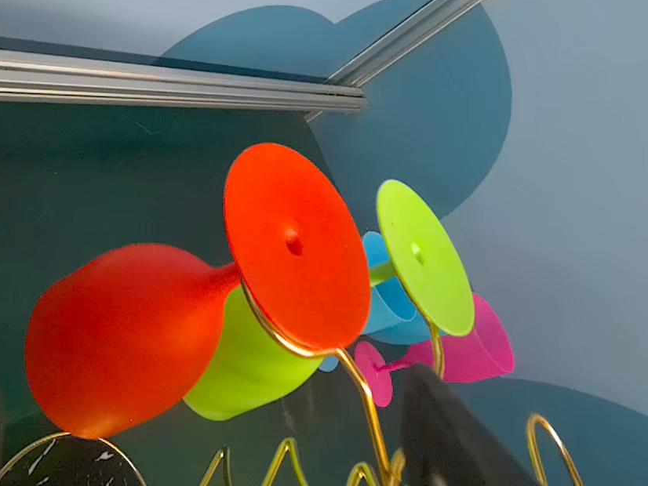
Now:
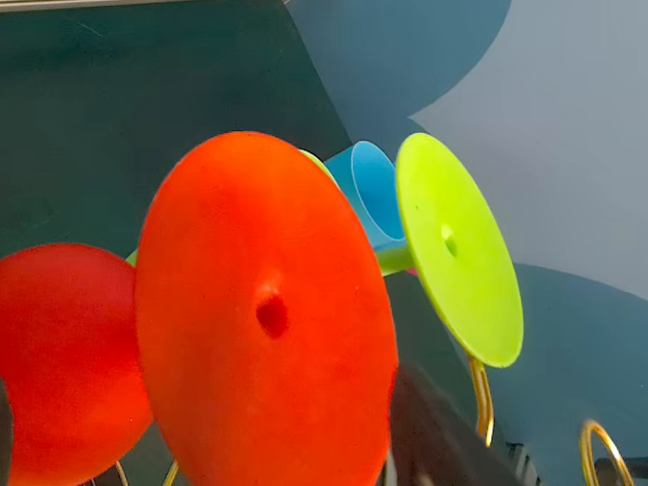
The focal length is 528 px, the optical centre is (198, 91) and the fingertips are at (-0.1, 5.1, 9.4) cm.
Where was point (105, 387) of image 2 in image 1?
[178, 327]
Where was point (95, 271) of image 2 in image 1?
[171, 254]
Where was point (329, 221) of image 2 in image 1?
[328, 201]
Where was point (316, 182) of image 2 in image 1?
[319, 180]
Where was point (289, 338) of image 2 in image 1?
[303, 258]
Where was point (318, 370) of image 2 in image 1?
[316, 272]
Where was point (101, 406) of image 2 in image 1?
[175, 338]
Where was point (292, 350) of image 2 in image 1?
[305, 266]
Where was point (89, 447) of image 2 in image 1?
[165, 367]
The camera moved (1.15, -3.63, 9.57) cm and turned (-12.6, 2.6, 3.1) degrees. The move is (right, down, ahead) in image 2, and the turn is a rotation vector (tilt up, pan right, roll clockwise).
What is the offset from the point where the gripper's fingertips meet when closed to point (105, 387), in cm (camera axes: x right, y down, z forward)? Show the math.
Match in image 1: (178, 327)
Lens distortion: small
Corrected for the turn = (178, 327) rotated by (12.6, -2.6, -3.1) degrees = (165, 200)
Disparity in y = 200 - 387 = -187 px
Pixels from centre = 200 - 91 = 109 px
Depth = (focal length * move down - pixels from centre * move ahead) / disparity = (528 * (-3.63) - 109 * 9.57) / (-187) = (-1916.64 - 1043.13) / (-187) = -2959.77 / (-187) = 15.8 cm
Right of the camera ≈ -2.8 cm
Down from the camera ≈ 8.2 cm
From the fingertips = (right, down, depth) - fingertips = (-2.8, 8.2, 15.8) - (-0.1, 5.1, 9.4) = (-2.7, 3.1, 6.4) cm
Is that point where the fingertips would close? no
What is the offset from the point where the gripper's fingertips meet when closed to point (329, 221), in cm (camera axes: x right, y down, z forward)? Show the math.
Match in image 1: (328, 201)
Lens distortion: small
Corrected for the turn = (328, 201) rotated by (12.6, -2.6, -3.1) degrees = (303, 77)
Disparity in y = 77 - 221 = -144 px
Pixels from centre = 77 - 91 = -14 px
Depth = (focal length * move down - pixels from centre * move ahead) / disparity = (528 * (-3.63) - (-14) * 9.57) / (-144) = (-1916.64 - (-133.98)) / (-144) = -1782.66 / (-144) = 12.4 cm
Right of the camera ≈ 3.1 cm
Down from the camera ≈ 2.8 cm
From the fingertips = (right, down, depth) - fingertips = (3.1, 2.8, 12.4) - (-0.1, 5.1, 9.4) = (3.2, -2.3, 3.0) cm
Is that point where the fingertips would close? no
